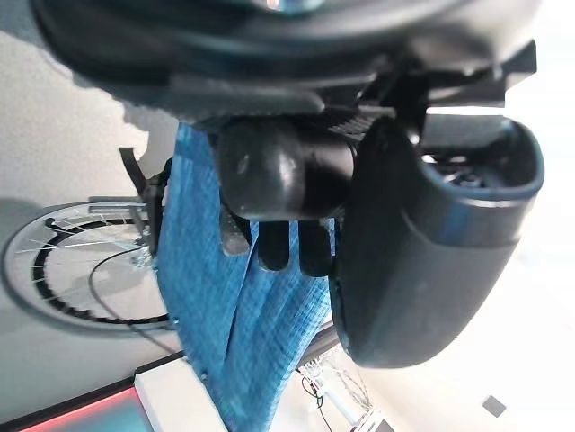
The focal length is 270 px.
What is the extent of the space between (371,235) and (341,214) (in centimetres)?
2.9

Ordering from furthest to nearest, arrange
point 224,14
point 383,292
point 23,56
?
point 23,56
point 383,292
point 224,14

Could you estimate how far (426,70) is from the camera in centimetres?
5.0

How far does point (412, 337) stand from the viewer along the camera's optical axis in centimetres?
6.6

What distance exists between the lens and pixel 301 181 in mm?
78

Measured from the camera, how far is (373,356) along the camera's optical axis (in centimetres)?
7.4

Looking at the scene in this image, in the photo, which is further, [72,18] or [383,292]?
[383,292]

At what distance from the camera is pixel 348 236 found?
0.246ft

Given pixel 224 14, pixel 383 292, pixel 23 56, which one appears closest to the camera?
pixel 224 14

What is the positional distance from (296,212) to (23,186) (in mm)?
824

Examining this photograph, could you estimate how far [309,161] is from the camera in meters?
0.077

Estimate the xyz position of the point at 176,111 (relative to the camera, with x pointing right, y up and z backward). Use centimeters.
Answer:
(-2.9, 2.7, -6.4)

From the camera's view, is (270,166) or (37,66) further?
(37,66)

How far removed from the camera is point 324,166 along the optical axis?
0.079 m

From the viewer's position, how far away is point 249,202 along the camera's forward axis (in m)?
0.083

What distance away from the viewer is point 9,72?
0.512m

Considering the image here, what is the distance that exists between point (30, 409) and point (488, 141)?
1.443 metres

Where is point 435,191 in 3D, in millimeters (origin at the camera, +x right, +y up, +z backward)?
(24, 6, -49)

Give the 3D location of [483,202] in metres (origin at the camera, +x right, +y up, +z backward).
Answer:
(0.032, 0.004, -0.048)

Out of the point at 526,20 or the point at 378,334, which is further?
the point at 378,334

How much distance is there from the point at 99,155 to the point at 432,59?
0.831 metres
